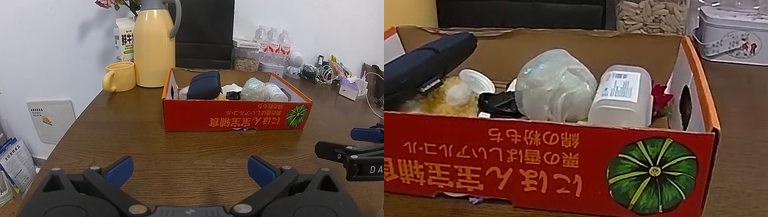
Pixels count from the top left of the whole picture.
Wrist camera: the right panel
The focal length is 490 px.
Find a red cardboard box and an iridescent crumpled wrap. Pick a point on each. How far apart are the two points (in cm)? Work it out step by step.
Red cardboard box: at (451, 169), depth ≈ 34.1 cm
Iridescent crumpled wrap: at (555, 83), depth ≈ 36.3 cm
Difference in the image plane ≈ 9.8 cm
Depth difference = 36.3 − 34.1 = 2.2 cm
Distance = √(difference in the image plane² + depth difference²) = √(9.8² + 2.2²) = 10.0 cm
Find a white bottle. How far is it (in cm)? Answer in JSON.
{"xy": [621, 86], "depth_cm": 36.1}
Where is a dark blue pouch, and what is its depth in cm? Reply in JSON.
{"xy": [412, 70], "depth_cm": 36.5}
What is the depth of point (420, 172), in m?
0.348
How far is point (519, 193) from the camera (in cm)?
33.7
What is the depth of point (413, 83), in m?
0.361
